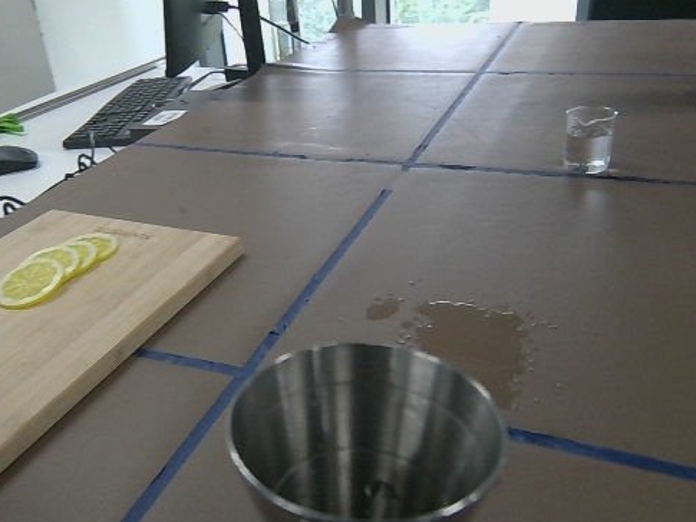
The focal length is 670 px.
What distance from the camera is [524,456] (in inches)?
15.11

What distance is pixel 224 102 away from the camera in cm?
107.2

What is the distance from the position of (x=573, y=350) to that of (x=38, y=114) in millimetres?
1371

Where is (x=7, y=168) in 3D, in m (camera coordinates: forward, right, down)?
(1.146, -0.600, -0.164)

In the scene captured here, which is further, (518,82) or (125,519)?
(518,82)

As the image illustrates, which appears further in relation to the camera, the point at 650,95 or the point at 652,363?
the point at 650,95

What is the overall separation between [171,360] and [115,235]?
19.7 centimetres

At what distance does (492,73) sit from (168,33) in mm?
525

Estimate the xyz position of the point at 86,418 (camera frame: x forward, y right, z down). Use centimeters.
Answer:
(43.1, -17.3, 10.4)

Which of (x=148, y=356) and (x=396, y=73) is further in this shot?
(x=396, y=73)

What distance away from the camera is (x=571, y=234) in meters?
0.607

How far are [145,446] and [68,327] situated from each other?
140 millimetres

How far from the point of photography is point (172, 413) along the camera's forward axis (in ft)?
1.412

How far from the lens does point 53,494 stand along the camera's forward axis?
0.376 m

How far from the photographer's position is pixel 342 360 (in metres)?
0.207

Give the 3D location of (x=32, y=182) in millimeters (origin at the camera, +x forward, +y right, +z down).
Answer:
(1099, -533, -133)

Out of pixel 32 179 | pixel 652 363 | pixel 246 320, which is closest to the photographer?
pixel 652 363

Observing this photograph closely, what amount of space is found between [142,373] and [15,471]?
0.106 m

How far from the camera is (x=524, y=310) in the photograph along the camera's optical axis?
510mm

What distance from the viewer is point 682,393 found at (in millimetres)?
421

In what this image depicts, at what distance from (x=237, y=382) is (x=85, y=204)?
1.304ft

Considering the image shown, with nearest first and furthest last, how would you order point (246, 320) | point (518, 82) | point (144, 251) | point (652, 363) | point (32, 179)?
point (652, 363), point (246, 320), point (144, 251), point (518, 82), point (32, 179)

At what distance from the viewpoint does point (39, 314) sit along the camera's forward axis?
510 millimetres
